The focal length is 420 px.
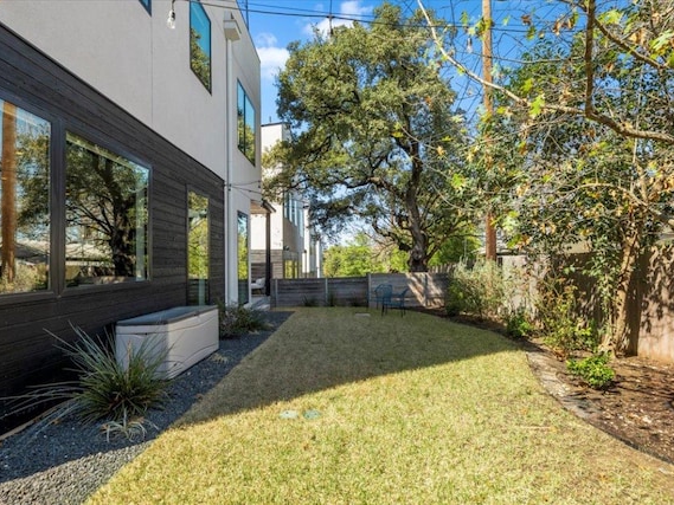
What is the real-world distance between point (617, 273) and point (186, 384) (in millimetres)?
5659

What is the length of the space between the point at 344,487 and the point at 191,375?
9.55 feet

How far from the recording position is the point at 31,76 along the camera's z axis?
3512mm

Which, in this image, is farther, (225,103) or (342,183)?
(342,183)

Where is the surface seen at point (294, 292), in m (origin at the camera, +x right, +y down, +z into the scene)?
(-1.30, 1.23, 12.87)

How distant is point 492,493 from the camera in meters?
2.46

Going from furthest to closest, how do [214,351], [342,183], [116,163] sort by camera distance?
[342,183]
[214,351]
[116,163]

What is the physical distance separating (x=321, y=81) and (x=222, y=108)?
3.96 meters

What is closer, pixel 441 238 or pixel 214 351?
pixel 214 351

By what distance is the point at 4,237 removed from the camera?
132 inches

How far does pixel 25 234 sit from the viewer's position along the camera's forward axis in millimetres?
3545

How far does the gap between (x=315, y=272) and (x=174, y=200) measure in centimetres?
2287

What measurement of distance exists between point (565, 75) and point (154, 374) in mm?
5193

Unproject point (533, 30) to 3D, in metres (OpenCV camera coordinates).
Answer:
(1.39, -1.57, 2.97)

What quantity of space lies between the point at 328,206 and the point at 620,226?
403 inches

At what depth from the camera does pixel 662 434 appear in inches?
131

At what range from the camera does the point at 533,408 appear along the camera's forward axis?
153 inches

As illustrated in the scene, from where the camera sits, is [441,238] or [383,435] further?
[441,238]

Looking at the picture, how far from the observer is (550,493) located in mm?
2469

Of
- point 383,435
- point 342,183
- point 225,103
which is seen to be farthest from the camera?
point 342,183

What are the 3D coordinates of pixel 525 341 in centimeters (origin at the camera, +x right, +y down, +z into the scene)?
(330, 156, 739)

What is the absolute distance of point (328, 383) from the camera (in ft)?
15.2

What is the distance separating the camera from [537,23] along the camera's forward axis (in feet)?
10.6
